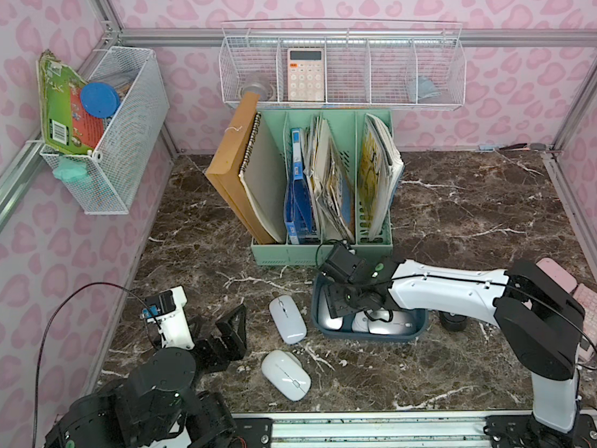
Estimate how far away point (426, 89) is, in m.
1.027
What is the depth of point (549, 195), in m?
1.116
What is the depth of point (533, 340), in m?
0.468
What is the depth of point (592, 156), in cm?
111.6
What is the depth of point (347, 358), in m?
0.847
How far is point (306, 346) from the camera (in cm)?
86.1
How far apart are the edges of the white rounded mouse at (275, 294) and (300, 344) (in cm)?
12.1
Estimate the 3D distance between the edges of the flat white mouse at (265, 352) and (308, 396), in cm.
12.5
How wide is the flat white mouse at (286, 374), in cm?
7.7
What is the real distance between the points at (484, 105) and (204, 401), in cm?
99.3
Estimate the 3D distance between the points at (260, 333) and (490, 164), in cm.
79.5
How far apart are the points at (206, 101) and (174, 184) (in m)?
0.256
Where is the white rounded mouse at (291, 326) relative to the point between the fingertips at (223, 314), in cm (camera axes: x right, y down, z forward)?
9.2, 8.7, 18.8
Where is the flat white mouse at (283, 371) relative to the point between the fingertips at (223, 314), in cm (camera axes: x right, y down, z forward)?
8.8, 14.9, 10.8
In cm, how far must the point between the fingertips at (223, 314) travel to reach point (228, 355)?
9.5
